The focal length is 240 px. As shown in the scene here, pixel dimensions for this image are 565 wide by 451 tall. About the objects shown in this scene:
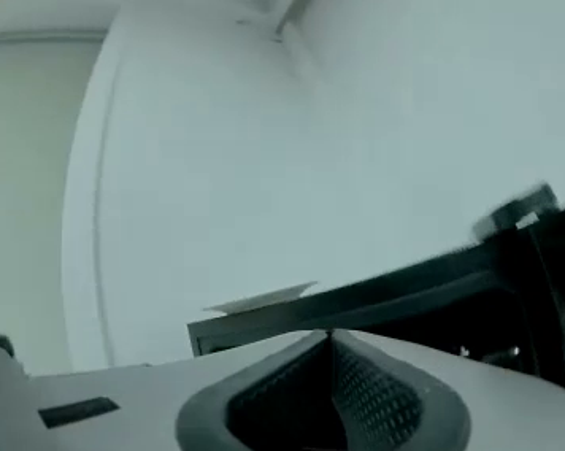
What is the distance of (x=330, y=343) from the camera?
104 millimetres

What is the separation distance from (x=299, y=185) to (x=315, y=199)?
89 millimetres

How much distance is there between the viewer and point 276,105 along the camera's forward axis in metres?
1.122

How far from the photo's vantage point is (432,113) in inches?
26.91

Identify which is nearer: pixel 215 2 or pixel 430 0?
pixel 430 0

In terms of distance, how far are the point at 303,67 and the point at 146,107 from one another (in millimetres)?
883

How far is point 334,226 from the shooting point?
3.198 ft

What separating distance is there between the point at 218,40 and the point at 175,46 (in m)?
0.271

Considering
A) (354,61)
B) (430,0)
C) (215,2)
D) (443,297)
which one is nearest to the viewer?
(443,297)

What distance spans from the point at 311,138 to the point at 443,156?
0.643 meters

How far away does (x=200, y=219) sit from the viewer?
0.762m

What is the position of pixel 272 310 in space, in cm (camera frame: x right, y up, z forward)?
(-1.0, -7.4, 20.7)

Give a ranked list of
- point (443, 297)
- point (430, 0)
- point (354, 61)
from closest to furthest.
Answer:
1. point (443, 297)
2. point (430, 0)
3. point (354, 61)

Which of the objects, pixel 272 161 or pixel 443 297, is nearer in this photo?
pixel 443 297

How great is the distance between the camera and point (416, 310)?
0.459 feet

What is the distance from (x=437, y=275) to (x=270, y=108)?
1.145 meters

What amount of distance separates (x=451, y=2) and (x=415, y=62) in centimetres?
27.4

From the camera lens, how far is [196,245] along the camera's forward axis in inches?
28.67

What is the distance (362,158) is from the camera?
98.4cm

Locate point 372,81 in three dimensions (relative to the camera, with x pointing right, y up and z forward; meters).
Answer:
(0.367, 0.629, 0.885)

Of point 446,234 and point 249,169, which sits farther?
point 249,169

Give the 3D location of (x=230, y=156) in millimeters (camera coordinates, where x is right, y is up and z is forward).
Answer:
(-200, 258, 896)

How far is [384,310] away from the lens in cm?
15.0
